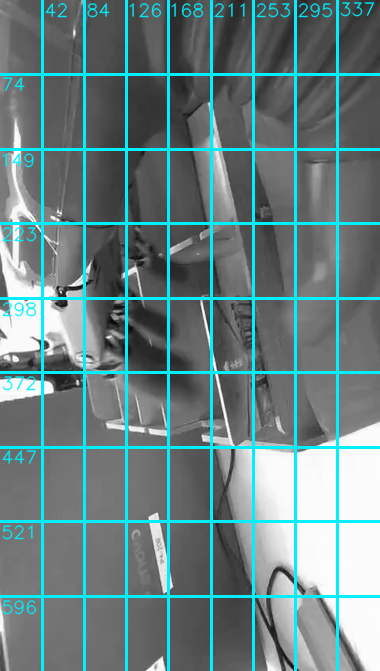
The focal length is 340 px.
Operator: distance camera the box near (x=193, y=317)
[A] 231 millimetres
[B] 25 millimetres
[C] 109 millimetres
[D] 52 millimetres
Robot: A
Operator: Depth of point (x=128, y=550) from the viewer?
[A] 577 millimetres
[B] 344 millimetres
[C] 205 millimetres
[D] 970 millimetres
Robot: B
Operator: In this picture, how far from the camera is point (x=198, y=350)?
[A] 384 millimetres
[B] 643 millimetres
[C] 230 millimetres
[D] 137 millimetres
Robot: C
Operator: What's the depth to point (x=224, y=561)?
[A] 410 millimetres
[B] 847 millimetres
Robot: A
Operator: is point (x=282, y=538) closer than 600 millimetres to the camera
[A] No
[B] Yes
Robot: B
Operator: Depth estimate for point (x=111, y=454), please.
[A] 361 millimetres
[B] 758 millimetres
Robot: A
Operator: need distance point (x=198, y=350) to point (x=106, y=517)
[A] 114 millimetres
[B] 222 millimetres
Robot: B
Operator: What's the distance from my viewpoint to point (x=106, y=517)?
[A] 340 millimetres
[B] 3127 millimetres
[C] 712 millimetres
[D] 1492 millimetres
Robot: A
